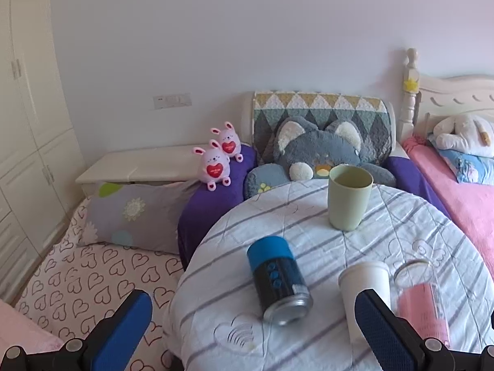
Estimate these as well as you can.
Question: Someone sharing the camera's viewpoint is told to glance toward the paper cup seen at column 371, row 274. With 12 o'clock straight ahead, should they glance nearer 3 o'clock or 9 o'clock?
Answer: 3 o'clock

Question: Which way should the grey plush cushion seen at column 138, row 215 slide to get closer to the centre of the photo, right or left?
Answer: Right

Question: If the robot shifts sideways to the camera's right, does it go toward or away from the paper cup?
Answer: Toward

